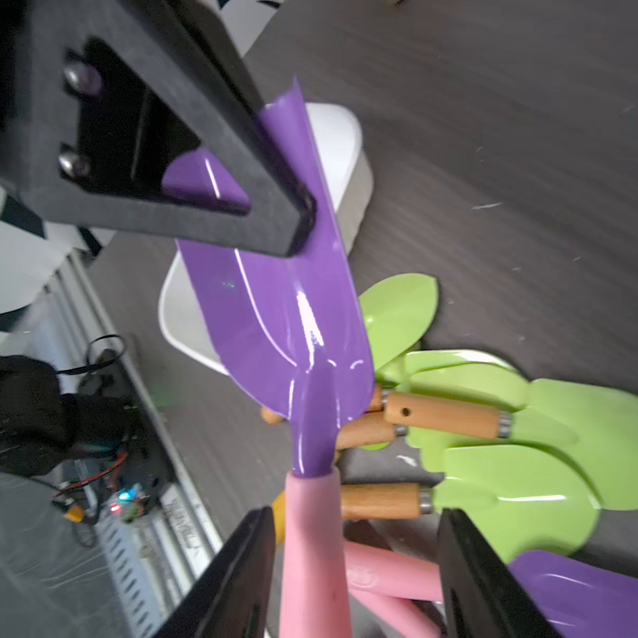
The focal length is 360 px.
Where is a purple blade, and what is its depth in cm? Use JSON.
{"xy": [283, 317], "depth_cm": 11.6}
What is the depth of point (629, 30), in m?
0.297
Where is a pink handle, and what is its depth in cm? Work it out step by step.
Location: (315, 501)
Opposite edges: (284, 553), (343, 553)
Size in the image = 343 − 284 = 59 px
Real size ≈ 1.8 cm
Depth = focal length × real size ÷ size in the image = 360 × 1.8 ÷ 59 = 11.0 cm
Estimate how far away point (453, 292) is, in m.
0.304
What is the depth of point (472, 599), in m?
0.063
